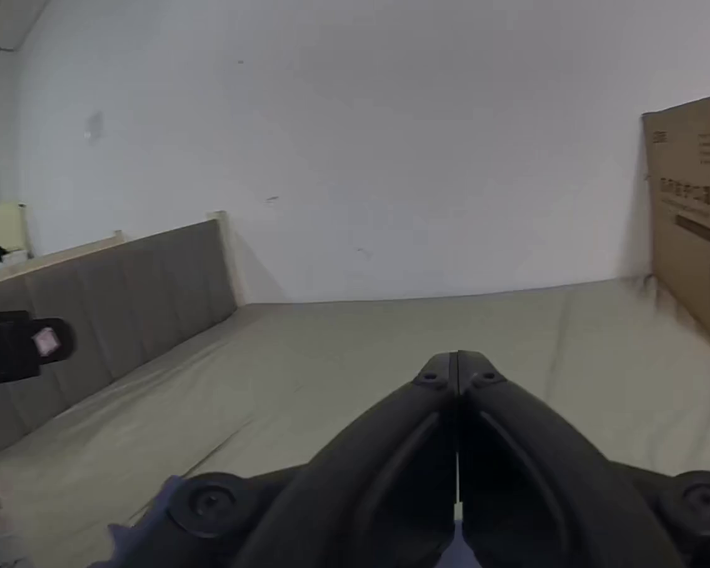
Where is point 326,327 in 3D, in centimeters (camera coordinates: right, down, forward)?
(-8.7, 12.9, 107.0)

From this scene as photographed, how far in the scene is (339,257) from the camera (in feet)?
4.04

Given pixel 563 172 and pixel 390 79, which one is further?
pixel 390 79

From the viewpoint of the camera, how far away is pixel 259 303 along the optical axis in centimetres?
142.0

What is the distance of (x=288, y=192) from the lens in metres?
1.23

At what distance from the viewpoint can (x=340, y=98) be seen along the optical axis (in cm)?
104.4

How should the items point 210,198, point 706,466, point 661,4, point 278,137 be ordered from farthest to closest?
1. point 210,198
2. point 278,137
3. point 661,4
4. point 706,466

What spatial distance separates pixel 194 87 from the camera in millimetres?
1284

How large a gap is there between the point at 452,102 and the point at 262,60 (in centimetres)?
73.4

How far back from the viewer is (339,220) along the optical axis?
3.887 ft

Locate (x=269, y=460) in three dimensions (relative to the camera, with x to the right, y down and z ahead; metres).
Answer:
(-0.154, 0.293, 0.553)

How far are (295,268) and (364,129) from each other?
1.839ft

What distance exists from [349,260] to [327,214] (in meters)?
0.17

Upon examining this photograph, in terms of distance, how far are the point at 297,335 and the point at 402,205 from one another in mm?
508

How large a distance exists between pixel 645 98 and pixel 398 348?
99.0cm

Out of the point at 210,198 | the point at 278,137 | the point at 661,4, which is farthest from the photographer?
the point at 210,198

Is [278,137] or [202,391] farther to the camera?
[278,137]

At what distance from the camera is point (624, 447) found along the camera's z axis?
36.7 cm

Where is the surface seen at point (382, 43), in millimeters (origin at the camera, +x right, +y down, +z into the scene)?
(48, -739, 931)

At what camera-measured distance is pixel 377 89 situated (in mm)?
987

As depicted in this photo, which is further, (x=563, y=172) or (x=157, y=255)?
(x=157, y=255)

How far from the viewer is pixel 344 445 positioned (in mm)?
75

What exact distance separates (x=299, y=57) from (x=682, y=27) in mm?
1282
